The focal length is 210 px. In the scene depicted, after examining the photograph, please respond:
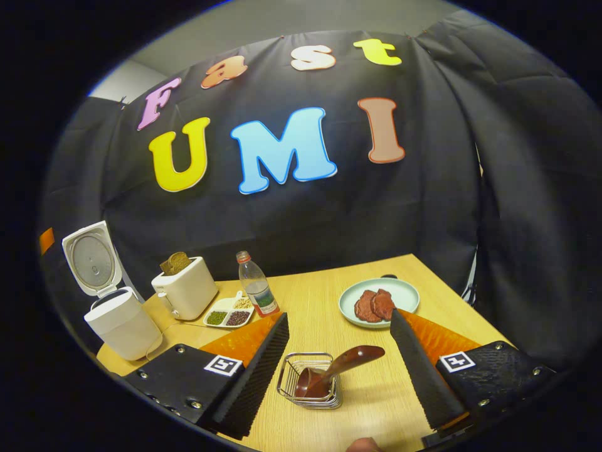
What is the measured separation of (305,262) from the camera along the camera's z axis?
0.746 m

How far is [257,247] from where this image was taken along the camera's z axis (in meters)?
0.745

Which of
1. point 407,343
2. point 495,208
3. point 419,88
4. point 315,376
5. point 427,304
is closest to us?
point 407,343

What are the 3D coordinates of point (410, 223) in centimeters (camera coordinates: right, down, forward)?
(40.6, -1.3, 67.3)

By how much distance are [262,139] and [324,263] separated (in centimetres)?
56.3

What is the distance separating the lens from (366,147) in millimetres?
622

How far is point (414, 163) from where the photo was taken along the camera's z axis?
0.615 meters

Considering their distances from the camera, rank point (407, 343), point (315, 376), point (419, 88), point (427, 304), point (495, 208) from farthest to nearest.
point (419, 88) → point (495, 208) → point (427, 304) → point (315, 376) → point (407, 343)

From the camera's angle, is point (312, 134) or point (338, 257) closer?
point (312, 134)

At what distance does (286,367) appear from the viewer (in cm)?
30.3

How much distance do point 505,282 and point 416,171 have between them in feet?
1.898

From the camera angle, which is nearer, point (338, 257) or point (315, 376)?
point (315, 376)

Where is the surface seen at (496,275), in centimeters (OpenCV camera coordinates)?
(67.0, 20.0, 43.2)

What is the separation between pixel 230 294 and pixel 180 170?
1.895 ft

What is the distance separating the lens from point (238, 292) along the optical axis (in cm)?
63.8

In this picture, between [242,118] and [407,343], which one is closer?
[407,343]

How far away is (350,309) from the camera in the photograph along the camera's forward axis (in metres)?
0.444

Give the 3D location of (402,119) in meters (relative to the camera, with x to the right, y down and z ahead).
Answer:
(0.351, -0.453, 0.577)

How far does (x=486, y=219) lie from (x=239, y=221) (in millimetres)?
912

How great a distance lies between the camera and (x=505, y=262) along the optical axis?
394 mm

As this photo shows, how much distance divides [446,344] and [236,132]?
806 mm

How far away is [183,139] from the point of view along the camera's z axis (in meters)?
0.656

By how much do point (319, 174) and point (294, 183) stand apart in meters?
0.092
